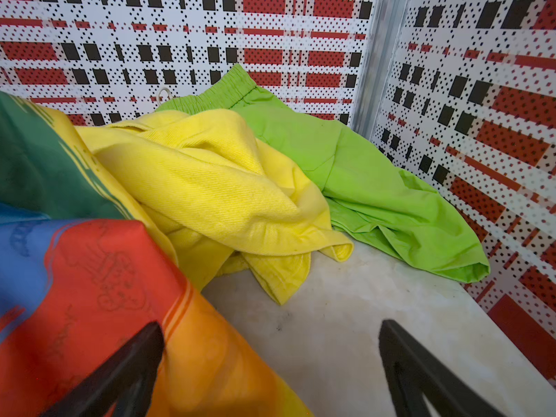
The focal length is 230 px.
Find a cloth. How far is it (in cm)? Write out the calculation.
Pixel: (391, 210)
Opposite edges: (208, 89), (486, 274)
Apparent span = √((486 - 208)² + (274 - 89)²) = 334 px
Actual span ≈ 44.0 cm
Distance from the camera = focal length × actual span / apparent span = 230 × 44.0 / 334 = 30.3 cm
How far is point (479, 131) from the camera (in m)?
0.27
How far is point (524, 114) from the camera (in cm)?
23.1
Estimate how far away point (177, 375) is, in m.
0.08
